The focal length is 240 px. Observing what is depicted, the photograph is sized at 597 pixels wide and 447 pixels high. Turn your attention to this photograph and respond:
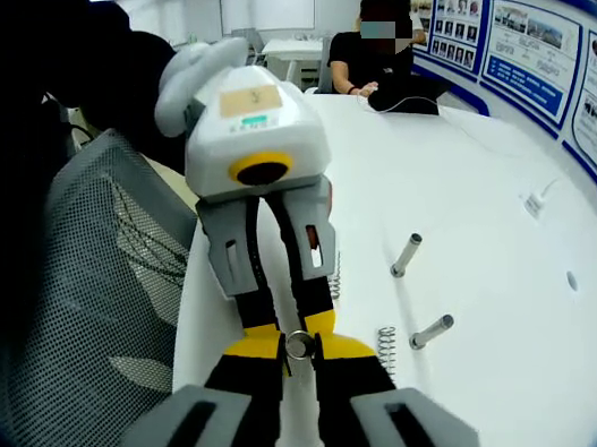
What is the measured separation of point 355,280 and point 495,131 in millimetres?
780

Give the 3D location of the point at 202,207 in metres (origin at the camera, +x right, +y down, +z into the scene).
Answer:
(-0.059, -0.010, 0.137)

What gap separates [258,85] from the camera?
0.09 metres

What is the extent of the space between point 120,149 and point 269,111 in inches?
8.29

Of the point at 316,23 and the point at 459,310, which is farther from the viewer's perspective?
the point at 316,23

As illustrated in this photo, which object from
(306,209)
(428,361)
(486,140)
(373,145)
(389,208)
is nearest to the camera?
(306,209)

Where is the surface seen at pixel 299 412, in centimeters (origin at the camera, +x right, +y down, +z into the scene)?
(0.1, 15.1, 14.8)

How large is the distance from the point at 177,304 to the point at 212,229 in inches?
6.66

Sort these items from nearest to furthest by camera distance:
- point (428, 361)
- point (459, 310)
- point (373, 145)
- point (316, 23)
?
point (428, 361)
point (459, 310)
point (373, 145)
point (316, 23)

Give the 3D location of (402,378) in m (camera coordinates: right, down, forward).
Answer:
(0.090, 0.135, 0.162)

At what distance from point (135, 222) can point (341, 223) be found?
23.9 centimetres

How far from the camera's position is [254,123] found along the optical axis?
83 mm

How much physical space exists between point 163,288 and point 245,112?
23.1 cm

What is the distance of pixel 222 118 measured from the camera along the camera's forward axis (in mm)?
82

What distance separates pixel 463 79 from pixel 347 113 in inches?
107.01

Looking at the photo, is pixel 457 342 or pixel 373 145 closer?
pixel 457 342

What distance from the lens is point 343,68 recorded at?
78.8cm

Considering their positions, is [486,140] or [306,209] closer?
[306,209]

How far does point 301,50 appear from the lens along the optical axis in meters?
1.49

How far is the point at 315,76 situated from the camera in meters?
3.30

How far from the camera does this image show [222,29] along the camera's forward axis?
2843mm

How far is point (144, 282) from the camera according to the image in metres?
0.21

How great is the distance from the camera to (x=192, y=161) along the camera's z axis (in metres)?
0.09
